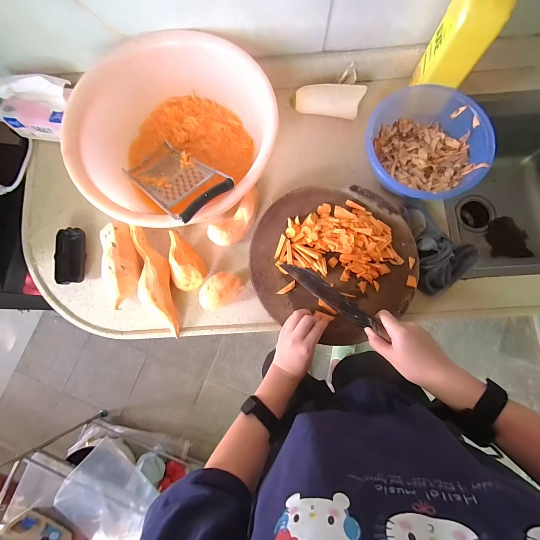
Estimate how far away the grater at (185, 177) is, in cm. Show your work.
Endpoints: (124, 171), (234, 186)
Physical span ≈ 20.2 cm
Span in the image = √((234 - 124)² + (186 - 171)²) = 111 px
Focal length ≈ 280 px
Distance from the camera = focal length · physical span / span in the image = 280 · 20.2 / 111 = 51.0 cm
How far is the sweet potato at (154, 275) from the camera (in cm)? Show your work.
Endpoints: (130, 225), (177, 337)
Physical span ≈ 22.6 cm
Span in the image = √((177 - 130)² + (337 - 225)²) = 121 px
Distance from the camera = focal length · physical span / span in the image = 280 · 22.6 / 121 = 52.3 cm
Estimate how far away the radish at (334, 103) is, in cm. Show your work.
Endpoints: (293, 98), (360, 102)
Physical span ≈ 13.9 cm
Span in the image = √((360 - 293)² + (102 - 98)²) = 67 px
Distance from the camera = focal length · physical span / span in the image = 280 · 13.9 / 67 = 58.1 cm
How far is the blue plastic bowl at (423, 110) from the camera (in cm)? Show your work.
Endpoints: (364, 141), (495, 141)
Physical span ≈ 25.4 cm
Span in the image = 495 - 364 = 131 px
Distance from the camera = focal length · physical span / span in the image = 280 · 25.4 / 131 = 54.3 cm
